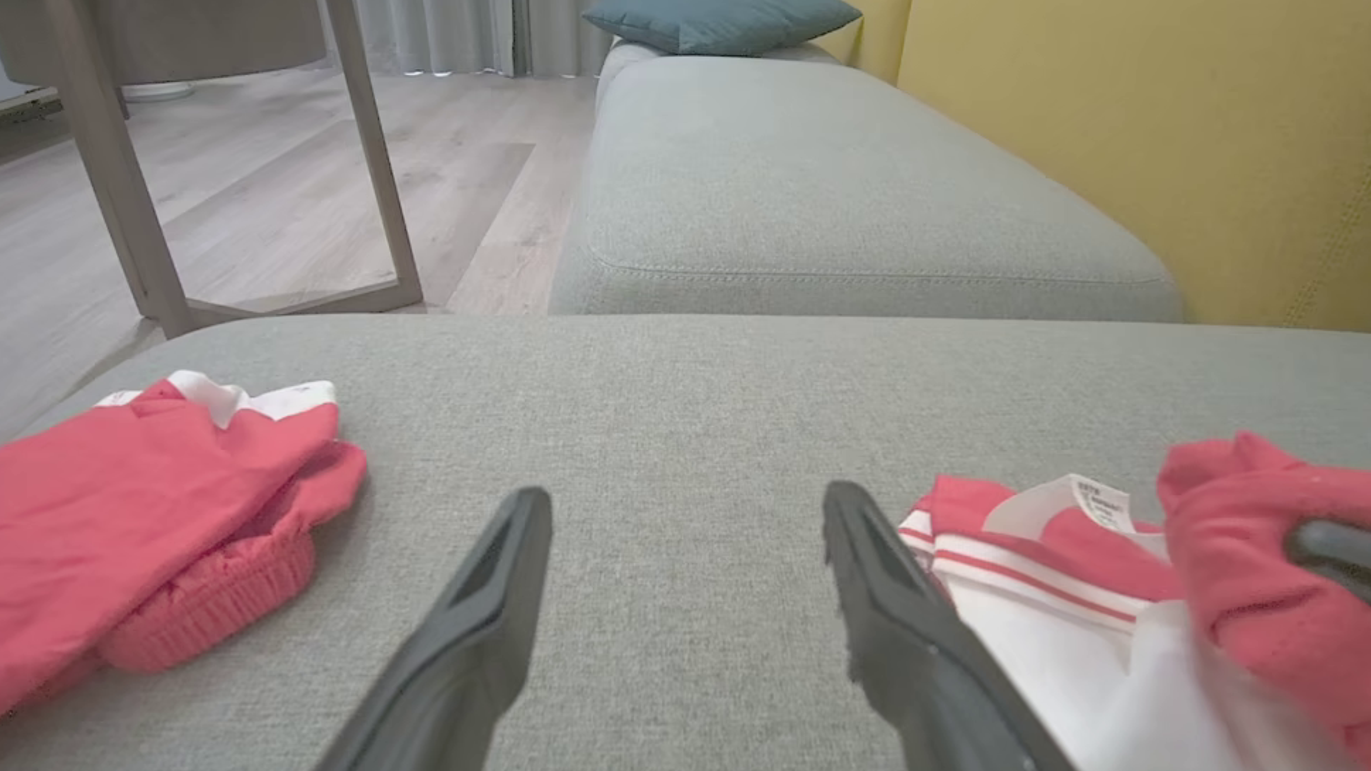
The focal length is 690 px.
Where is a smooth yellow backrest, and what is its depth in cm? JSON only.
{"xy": [1289, 74], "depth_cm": 54.4}
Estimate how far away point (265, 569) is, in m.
0.20
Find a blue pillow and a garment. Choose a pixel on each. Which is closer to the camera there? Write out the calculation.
Blue pillow: pixel (723, 14), depth ≈ 145.9 cm
Garment: pixel (82, 552), depth ≈ 18.8 cm
Comparison: 18.8 < 145.9
Closer: garment
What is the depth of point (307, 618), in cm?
21.1
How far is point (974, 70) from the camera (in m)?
1.10
